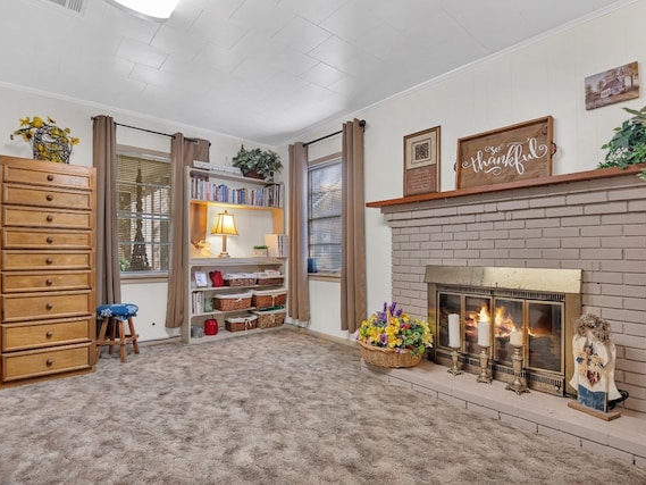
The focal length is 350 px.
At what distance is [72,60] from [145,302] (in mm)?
2419

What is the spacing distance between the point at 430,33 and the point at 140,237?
3538 mm

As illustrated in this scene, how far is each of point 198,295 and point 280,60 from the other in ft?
8.79

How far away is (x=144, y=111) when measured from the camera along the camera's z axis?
12.6ft

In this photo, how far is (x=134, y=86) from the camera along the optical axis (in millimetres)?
3259

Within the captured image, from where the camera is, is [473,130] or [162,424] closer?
[162,424]

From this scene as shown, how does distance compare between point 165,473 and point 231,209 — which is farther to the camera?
point 231,209

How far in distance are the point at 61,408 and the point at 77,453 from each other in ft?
2.32

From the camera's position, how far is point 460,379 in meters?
2.47

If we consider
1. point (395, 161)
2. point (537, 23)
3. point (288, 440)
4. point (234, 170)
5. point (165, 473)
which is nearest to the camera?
point (165, 473)

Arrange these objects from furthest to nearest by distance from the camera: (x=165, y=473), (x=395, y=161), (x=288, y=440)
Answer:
(x=395, y=161) → (x=288, y=440) → (x=165, y=473)

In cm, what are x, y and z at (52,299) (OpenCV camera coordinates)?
(-220, 46, 283)

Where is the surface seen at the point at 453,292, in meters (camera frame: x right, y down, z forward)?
(1.05, 0.40, 2.82)

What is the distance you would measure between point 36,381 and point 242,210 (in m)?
2.76

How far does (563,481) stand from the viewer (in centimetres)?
154

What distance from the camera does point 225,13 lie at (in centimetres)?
223

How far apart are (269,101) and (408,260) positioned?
6.98ft

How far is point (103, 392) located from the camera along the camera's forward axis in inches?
100

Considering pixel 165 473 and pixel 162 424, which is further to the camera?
pixel 162 424

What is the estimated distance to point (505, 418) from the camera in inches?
81.9

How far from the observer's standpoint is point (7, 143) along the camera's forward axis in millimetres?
3214

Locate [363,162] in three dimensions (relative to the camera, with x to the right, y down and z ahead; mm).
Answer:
(441, -859, 3779)

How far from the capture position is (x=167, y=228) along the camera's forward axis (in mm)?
4184
